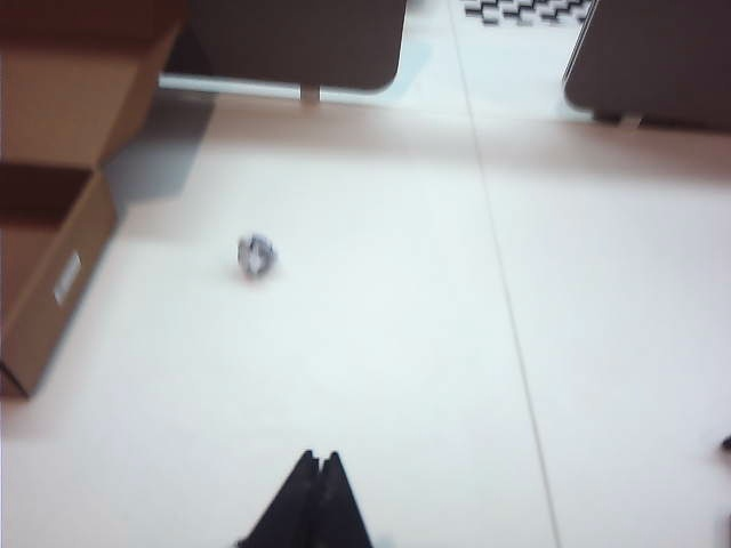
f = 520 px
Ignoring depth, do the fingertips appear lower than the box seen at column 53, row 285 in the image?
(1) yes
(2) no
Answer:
1
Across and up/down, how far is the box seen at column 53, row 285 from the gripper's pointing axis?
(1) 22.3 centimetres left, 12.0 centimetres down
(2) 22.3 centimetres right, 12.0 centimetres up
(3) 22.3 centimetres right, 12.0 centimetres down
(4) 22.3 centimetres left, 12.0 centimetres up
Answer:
1
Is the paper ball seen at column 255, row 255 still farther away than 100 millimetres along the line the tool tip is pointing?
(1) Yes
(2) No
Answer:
1
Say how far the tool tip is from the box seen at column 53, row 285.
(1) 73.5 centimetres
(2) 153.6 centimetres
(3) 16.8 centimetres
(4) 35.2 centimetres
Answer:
4
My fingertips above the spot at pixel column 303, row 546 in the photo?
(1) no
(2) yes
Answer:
2
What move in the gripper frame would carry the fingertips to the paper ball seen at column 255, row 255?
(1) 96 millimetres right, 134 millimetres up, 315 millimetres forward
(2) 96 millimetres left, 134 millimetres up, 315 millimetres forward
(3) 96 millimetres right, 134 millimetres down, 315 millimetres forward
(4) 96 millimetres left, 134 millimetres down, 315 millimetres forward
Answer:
4
